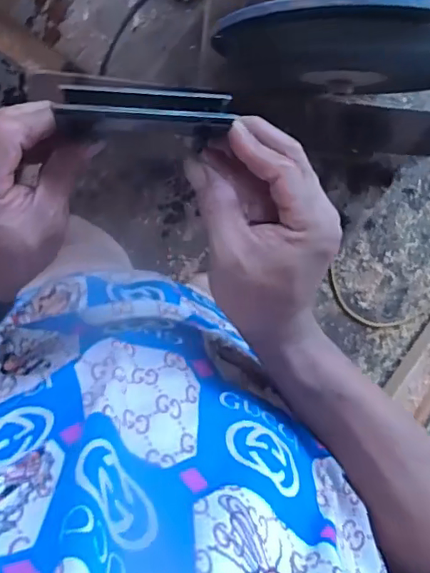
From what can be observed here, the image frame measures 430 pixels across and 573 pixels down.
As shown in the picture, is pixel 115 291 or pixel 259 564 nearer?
pixel 259 564

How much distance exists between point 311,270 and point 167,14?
36.8 centimetres

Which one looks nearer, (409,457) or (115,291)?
(409,457)

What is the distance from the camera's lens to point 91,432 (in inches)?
11.62

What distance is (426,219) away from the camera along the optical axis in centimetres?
150.2

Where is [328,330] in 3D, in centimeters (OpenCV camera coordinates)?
(30.8, 9.7, 154.6)

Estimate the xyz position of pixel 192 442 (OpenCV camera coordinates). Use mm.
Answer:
(-15, 83, 331)

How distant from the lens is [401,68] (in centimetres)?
38.8

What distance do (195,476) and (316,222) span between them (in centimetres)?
15.4

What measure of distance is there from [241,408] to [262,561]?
0.293 ft

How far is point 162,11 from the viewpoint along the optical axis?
526 mm

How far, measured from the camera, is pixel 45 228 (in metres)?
0.312

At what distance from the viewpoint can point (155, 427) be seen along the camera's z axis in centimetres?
32.8

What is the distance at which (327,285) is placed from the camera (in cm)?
149.9

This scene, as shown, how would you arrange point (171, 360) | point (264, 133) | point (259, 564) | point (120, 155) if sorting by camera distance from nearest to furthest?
1. point (259, 564)
2. point (264, 133)
3. point (171, 360)
4. point (120, 155)

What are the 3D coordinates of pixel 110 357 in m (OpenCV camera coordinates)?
(-0.069, 0.041, 0.357)

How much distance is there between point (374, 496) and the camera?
0.394 meters

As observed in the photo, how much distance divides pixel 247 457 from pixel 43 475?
0.116 metres

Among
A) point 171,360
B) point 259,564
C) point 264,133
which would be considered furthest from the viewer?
point 171,360

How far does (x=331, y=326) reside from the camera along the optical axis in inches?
60.54

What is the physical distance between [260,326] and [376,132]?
31.0 cm

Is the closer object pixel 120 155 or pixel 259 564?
pixel 259 564

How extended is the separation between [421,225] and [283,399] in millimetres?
1260
